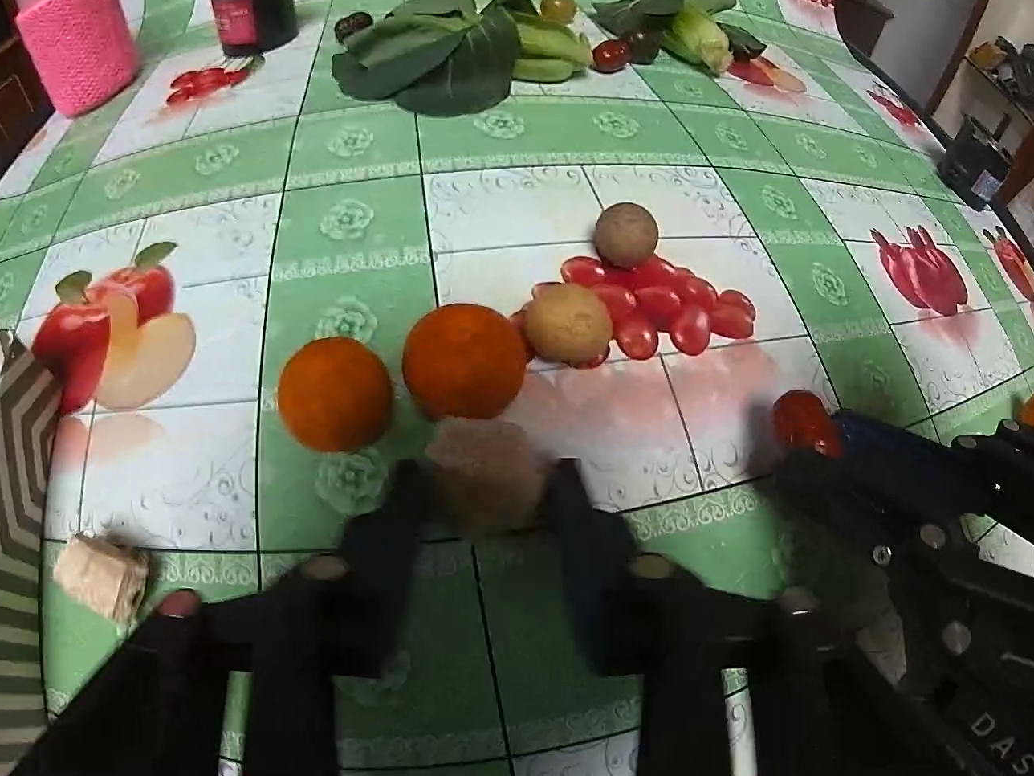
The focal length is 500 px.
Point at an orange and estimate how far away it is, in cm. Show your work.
Pixel: (333, 389)
Opposite edges: (334, 336), (334, 451)
Apparent size = 451 − 336 = 115 px
Real size ≈ 2.9 cm
Distance = focal length × real size / apparent size = 500 × 2.9 / 115 = 12.6 cm
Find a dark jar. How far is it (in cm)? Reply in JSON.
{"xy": [253, 5], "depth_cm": 23.1}
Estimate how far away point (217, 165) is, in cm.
19.4
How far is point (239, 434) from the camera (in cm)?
13.1
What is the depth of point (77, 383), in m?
0.135
